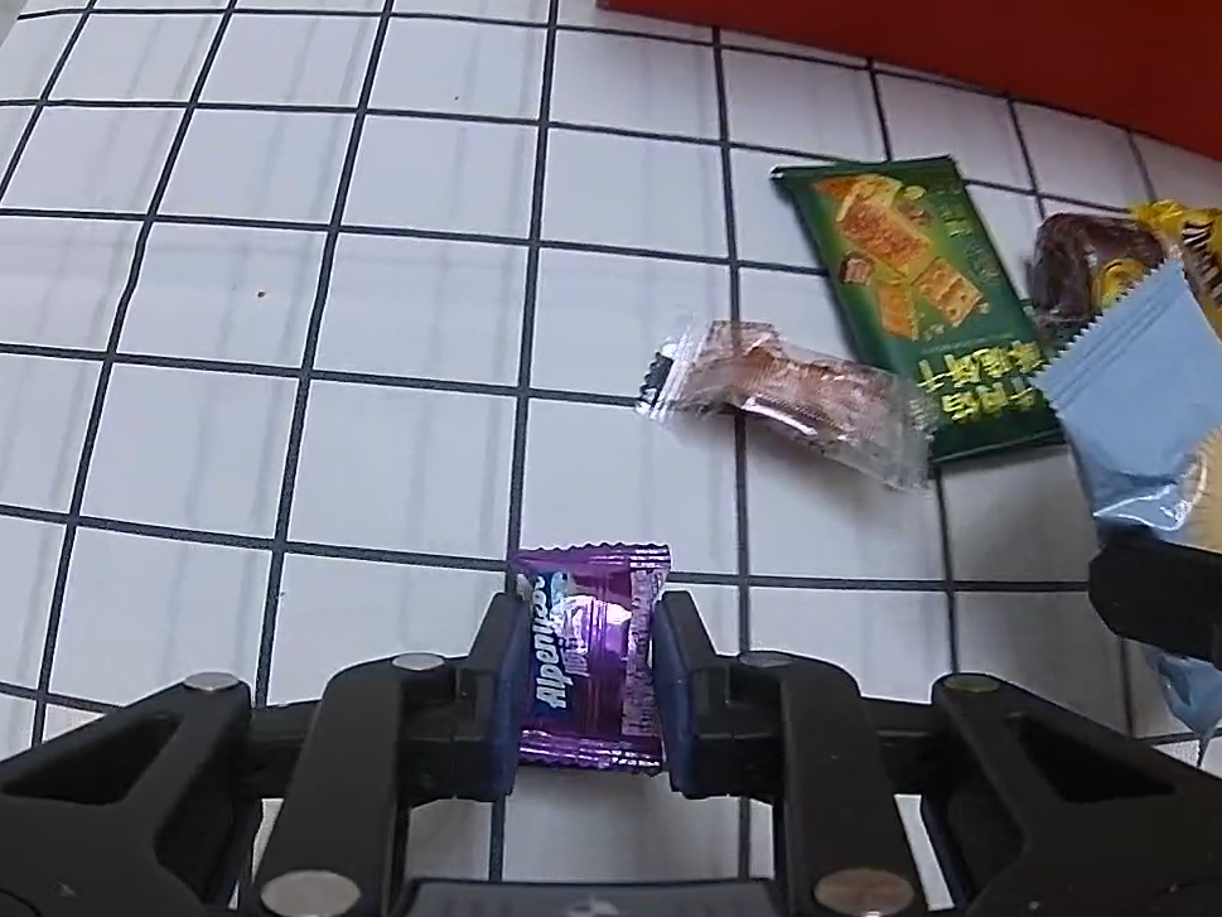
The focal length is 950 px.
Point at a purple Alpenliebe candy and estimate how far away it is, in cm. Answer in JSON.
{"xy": [588, 715], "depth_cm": 14.9}
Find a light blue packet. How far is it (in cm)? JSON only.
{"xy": [1177, 453], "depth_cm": 14.8}
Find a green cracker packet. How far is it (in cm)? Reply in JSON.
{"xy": [931, 310], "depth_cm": 20.9}
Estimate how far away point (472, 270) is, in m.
0.21
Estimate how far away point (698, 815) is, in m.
0.17
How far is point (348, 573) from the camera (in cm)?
18.0
